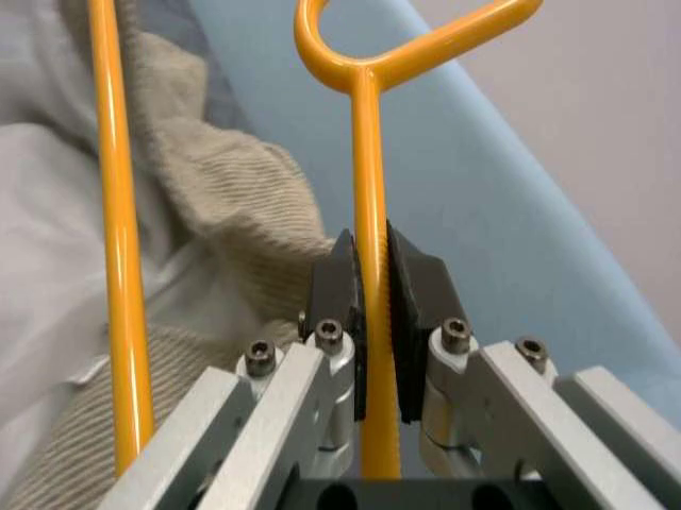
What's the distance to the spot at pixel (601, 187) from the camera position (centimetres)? 62.3cm
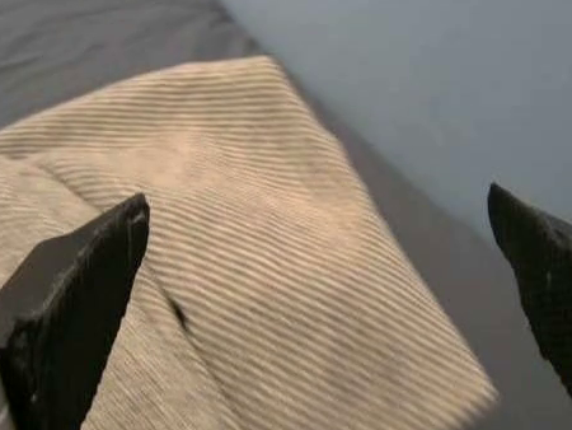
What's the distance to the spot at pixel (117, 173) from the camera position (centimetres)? 35.4cm
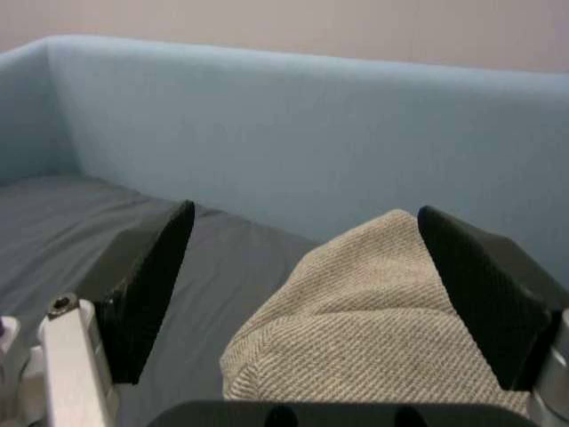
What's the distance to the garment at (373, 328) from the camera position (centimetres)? 36.4cm
